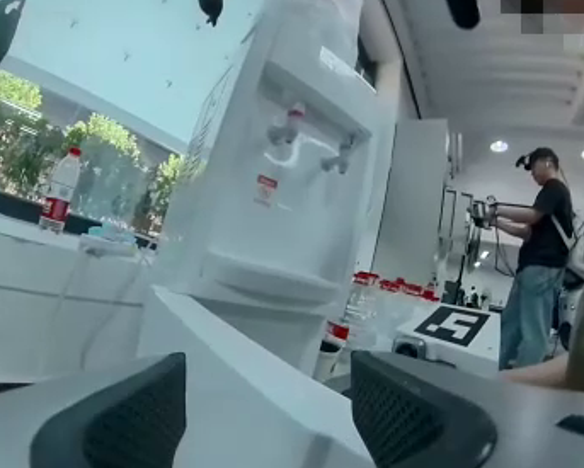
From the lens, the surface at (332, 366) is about 31.3 in away.
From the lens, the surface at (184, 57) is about 32.8 in away.
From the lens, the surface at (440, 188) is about 69.1 in away.
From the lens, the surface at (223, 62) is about 38.7 in away.
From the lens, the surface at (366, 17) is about 70.2 in away.
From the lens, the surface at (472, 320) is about 7.7 in away.
